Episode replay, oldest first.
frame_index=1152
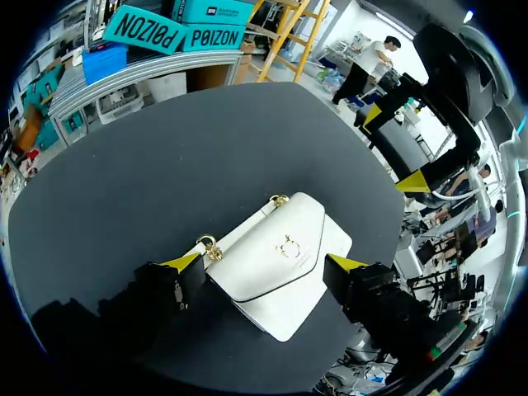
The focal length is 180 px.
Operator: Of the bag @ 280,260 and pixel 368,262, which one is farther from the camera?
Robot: pixel 368,262
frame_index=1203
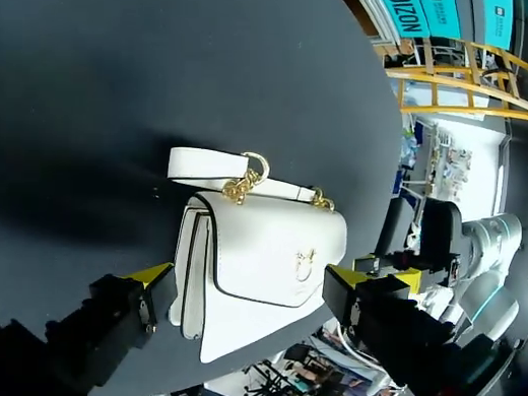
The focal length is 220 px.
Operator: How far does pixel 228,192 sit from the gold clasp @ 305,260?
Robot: 10.5 cm
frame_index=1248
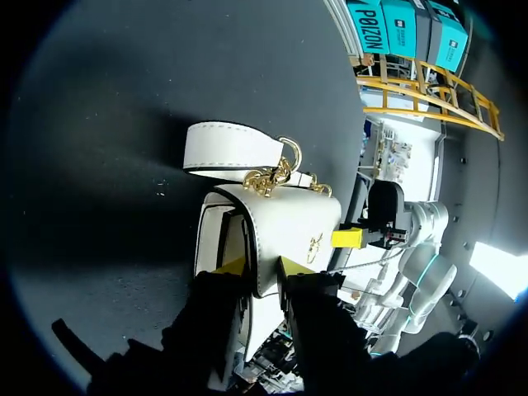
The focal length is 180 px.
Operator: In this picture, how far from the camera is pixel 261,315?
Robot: 10.3 cm
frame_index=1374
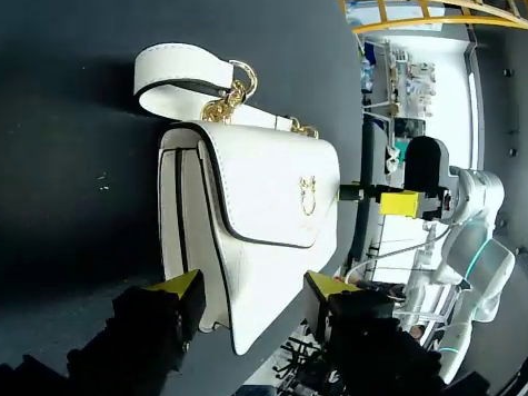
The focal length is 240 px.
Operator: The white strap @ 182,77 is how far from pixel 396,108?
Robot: 474.9 cm
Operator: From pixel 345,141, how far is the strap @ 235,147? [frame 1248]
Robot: 39.5 cm
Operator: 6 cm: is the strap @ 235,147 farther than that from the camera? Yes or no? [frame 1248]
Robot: yes
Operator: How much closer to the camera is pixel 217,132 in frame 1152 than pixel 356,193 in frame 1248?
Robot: 65.5 cm
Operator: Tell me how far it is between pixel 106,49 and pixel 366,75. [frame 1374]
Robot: 425.6 cm
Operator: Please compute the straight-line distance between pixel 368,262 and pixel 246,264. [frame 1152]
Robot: 30.7 cm
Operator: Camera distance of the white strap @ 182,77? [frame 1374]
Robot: 9.3 cm
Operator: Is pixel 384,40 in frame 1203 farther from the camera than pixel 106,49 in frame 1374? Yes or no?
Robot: yes
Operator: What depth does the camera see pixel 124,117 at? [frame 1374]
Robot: 10.7 cm
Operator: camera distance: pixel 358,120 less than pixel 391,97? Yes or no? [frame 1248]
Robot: yes
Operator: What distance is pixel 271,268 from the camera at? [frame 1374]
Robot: 15.5 cm
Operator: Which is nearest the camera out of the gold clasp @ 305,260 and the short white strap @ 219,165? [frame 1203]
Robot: the short white strap
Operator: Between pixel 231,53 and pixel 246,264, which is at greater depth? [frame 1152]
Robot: pixel 231,53
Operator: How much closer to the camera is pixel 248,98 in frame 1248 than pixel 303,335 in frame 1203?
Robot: 28.8 cm
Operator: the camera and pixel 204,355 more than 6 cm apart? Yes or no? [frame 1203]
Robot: yes
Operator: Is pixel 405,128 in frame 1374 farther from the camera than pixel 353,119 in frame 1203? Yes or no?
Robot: yes
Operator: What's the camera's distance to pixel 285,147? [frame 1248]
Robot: 18.0 cm
